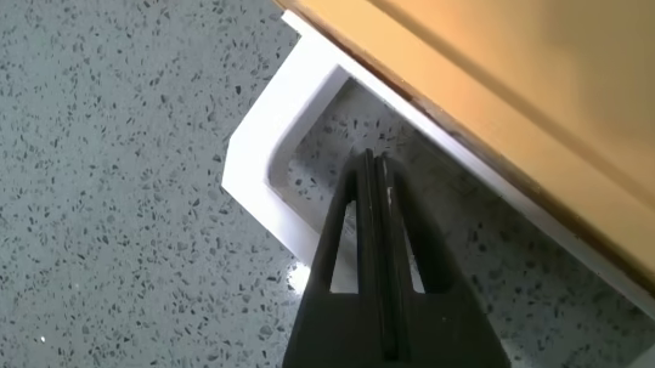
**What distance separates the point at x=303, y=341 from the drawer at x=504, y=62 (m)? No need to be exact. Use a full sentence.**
The distance from the point at x=303, y=341 to the drawer at x=504, y=62 is 0.06 metres.

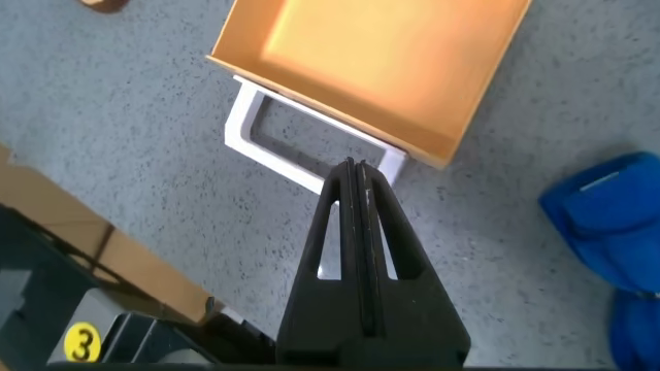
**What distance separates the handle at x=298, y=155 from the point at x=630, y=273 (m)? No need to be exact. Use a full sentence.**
The distance from the handle at x=298, y=155 to the point at x=630, y=273 is 0.24 metres.

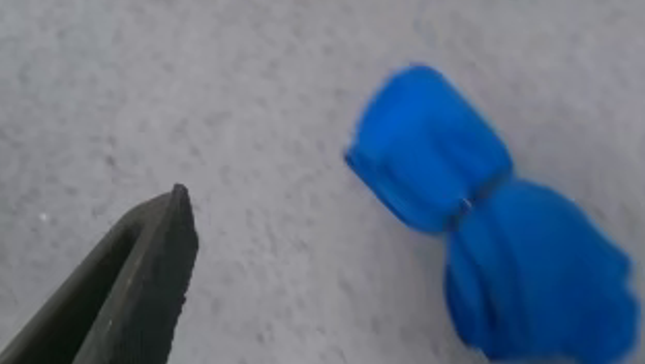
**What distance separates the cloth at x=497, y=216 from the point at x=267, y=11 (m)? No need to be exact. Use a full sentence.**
The distance from the cloth at x=497, y=216 to the point at x=267, y=11 is 0.21 metres.

